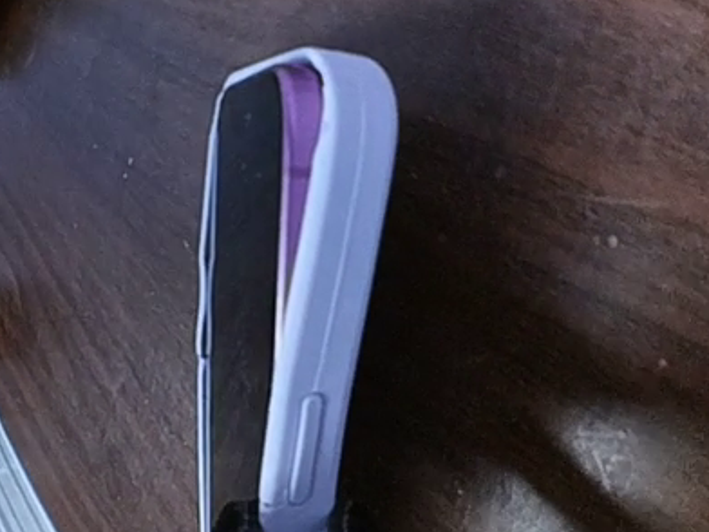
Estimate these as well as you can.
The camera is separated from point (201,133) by 172 mm.
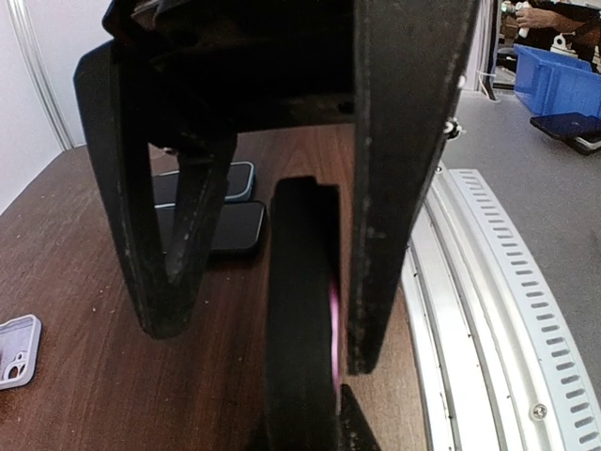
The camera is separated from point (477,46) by 509 mm.
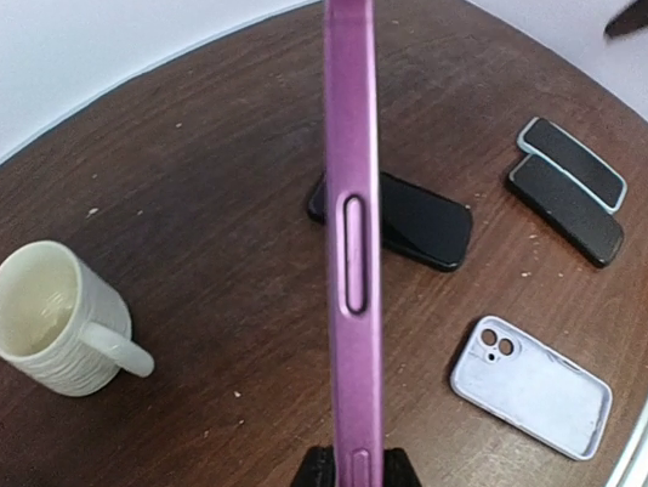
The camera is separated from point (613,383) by 302 mm.
